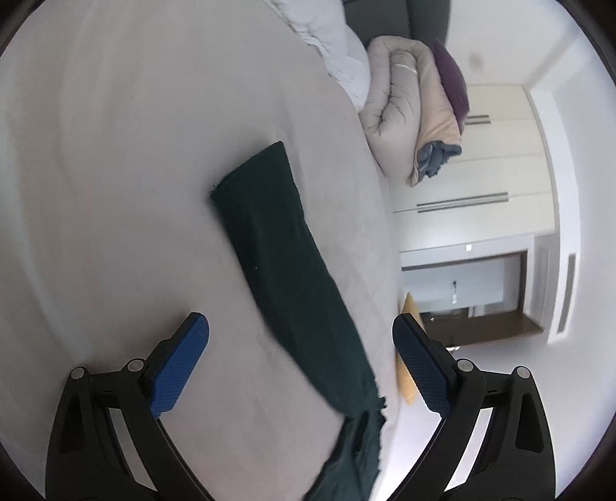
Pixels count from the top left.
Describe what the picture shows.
A wide-angle view from a gripper shows a dark green piece of clothing on a pale sheet, with bedding, cream cabinets and a doorway in the background.
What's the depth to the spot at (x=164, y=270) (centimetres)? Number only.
11.7
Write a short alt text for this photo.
A gripper reaches over a pale bed with a dark garment lying on it.
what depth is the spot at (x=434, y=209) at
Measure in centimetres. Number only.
197.4
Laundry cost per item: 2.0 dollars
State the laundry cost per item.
2.0 dollars
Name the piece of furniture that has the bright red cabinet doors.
The cabinet doors are cream, not red.
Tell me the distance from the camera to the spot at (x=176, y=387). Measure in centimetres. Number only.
7.7
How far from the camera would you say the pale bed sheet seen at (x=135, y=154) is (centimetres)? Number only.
10.0
